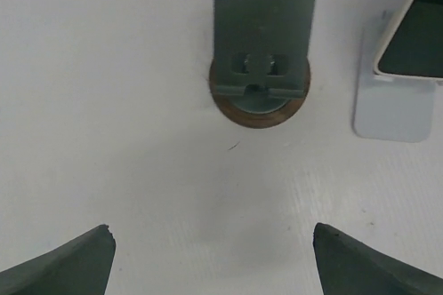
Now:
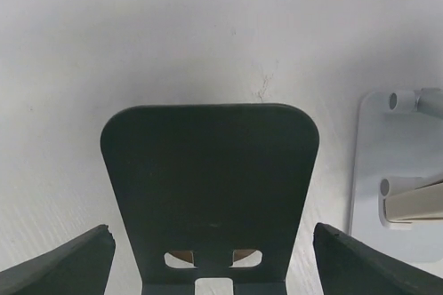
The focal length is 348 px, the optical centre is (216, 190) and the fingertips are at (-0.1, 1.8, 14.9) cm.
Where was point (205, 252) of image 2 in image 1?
[254, 56]
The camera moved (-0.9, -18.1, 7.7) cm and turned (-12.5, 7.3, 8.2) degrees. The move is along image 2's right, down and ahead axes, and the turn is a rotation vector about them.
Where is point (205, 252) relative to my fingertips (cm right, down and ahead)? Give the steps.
In image 1: (254, 56)
Lens distortion: small
Without the rotation = (254, 56) rotated by (12.5, -7.3, -8.2) degrees = (184, -42)
Parallax in y = -42 - 252 = -294 px
Pixels from centre = -42 - 190 = -232 px
Depth = (focal length × move down - pixels from centre × move ahead) / parallax = (348 × (-18.1) - (-232) × 7.7) / (-294) = (-6298.8 - (-1786.4)) / (-294) = -4512.4 / (-294) = 15.3 cm
Right of the camera = (x - centre x) × depth / focal length = (205 - 216) × 15.3 / 348 = -0.5 cm
Down from the camera = (y - centre y) × depth / focal length = (252 - 190) × 15.3 / 348 = 2.7 cm
Offset = (right, down, depth) - fingertips = (-0.5, 2.7, 15.3) - (-0.1, 1.8, 14.9) = (-0.4, 0.9, 0.4) cm
Is that point where the fingertips would close? yes
